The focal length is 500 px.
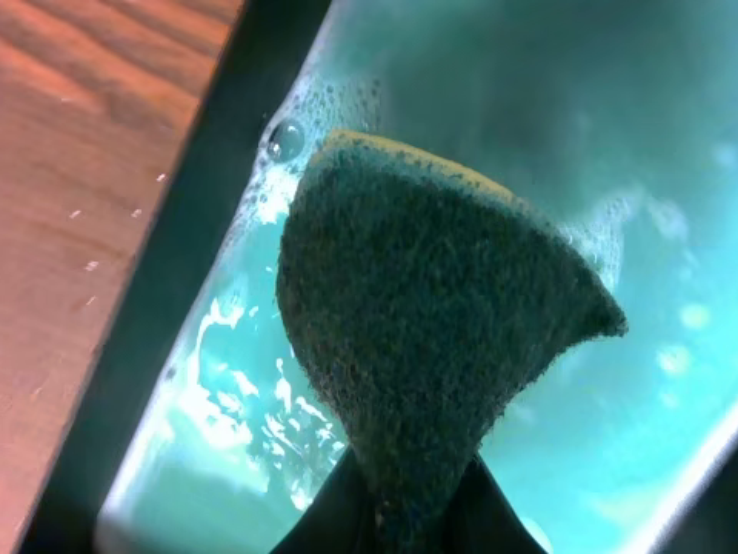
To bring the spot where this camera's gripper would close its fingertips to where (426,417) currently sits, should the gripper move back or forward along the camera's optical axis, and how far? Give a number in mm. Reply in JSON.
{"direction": "back", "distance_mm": 23}

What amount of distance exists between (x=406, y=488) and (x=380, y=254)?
34mm

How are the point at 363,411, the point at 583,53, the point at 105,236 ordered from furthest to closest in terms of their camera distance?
the point at 105,236 > the point at 583,53 > the point at 363,411

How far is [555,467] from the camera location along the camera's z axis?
0.161 meters

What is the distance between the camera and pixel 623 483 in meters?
0.161

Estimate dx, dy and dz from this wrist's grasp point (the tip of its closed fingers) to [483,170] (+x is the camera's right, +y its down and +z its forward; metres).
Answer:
(0.026, -0.065, 0.046)

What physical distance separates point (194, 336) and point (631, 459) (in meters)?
0.147

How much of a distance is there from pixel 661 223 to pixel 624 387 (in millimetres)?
53

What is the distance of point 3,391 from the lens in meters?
0.168

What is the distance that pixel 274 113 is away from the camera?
141mm

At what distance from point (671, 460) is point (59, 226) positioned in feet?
0.680

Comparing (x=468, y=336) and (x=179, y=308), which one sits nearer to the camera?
(x=468, y=336)

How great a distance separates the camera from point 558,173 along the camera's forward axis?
0.459 ft

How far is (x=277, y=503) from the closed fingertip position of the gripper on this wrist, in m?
0.093

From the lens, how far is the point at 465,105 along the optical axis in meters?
0.138

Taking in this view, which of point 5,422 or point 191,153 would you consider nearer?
point 191,153

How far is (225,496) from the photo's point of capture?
0.169m

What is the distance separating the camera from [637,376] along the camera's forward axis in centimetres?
15.2

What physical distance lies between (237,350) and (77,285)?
52mm

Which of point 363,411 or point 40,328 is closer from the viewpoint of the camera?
point 363,411

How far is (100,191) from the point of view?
152mm

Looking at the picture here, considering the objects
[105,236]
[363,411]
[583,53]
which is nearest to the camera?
[363,411]

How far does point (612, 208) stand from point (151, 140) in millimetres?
135

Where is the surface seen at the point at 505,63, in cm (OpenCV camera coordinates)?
(3.8, -5.9, 13.4)

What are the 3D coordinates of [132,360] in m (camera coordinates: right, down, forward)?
(-0.073, 0.026, 0.161)

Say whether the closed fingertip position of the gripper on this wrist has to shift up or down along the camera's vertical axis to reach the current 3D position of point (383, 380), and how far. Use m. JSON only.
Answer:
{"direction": "up", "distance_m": 0.019}

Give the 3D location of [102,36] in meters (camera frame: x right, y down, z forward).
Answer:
(-0.073, -0.066, 0.143)
